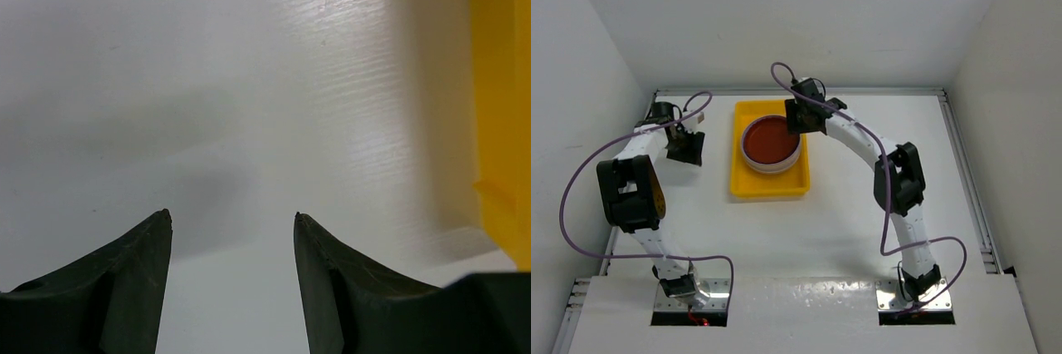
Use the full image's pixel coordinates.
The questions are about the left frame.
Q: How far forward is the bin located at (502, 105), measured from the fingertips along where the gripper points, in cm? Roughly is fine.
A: Looks like 4 centimeters.
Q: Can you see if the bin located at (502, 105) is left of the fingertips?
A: No.
